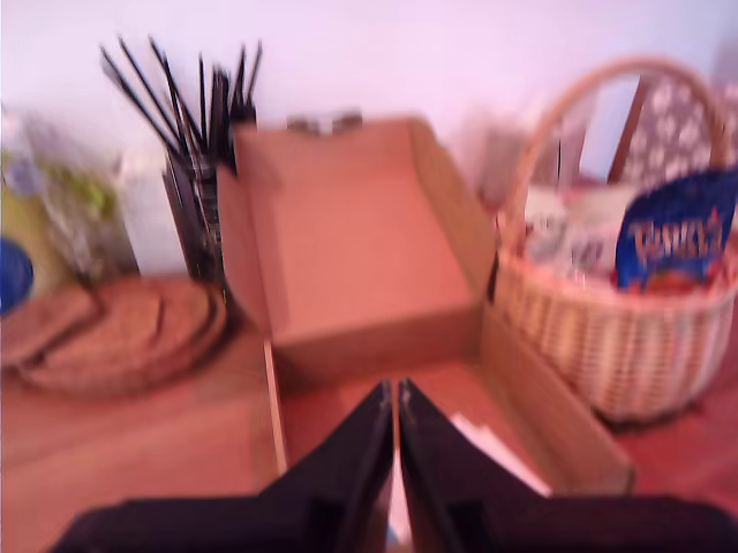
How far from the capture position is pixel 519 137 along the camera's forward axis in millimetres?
752

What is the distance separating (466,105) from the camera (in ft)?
2.580

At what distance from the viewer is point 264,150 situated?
51.9 cm

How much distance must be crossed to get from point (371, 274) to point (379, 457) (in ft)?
1.187

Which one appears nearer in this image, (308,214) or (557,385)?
(557,385)

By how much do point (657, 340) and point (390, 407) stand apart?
32.0 centimetres

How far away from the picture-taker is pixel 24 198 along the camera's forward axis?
0.508 m

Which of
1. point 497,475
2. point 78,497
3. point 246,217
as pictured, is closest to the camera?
point 497,475

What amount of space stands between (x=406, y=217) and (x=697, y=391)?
285 millimetres

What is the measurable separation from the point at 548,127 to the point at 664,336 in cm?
17.1

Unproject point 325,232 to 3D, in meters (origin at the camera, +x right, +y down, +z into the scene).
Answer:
(-0.049, -0.048, 0.493)

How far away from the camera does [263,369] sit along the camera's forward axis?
17.46 inches

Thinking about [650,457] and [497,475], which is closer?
[497,475]

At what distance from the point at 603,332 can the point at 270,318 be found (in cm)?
25.5

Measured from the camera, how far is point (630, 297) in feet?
1.202

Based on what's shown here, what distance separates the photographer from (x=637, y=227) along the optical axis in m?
0.368

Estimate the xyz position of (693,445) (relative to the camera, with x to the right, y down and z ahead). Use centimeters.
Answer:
(22.0, 11.3, 36.4)

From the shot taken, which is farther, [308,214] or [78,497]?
[308,214]

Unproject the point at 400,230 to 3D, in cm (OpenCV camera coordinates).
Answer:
(2.3, -5.0, 50.2)

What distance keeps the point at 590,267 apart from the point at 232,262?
0.268 metres

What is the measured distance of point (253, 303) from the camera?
1.312 ft

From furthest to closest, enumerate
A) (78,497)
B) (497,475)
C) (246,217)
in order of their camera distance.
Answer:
(246,217) → (78,497) → (497,475)

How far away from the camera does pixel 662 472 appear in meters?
0.346
